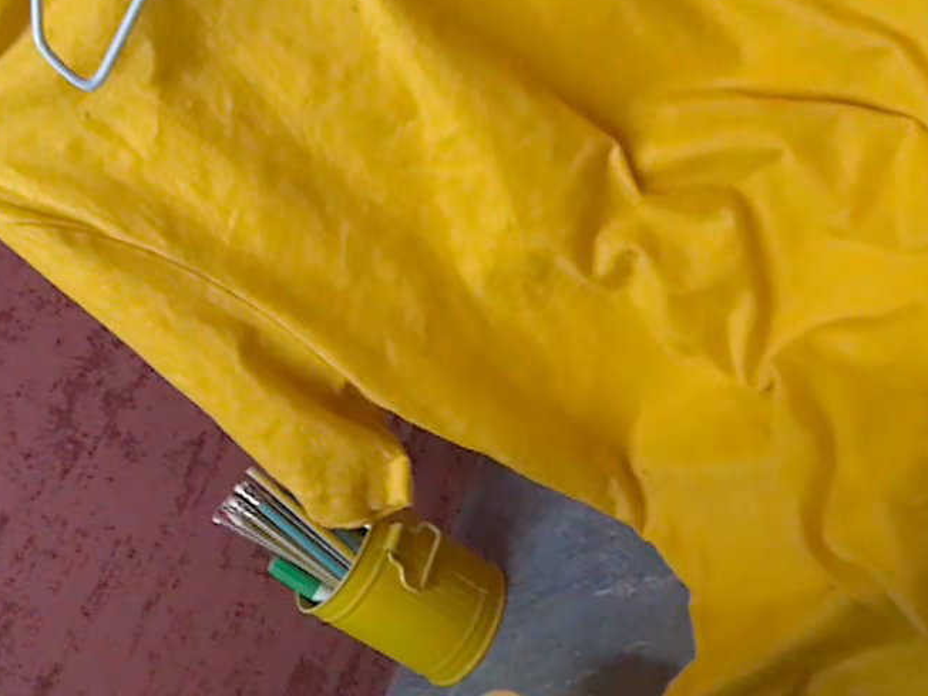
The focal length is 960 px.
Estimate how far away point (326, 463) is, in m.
0.47
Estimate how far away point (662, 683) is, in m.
0.50
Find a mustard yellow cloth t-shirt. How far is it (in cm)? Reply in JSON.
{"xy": [615, 138], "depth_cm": 40.9}
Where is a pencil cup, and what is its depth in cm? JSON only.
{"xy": [416, 601], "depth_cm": 63.5}
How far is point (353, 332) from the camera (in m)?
0.45
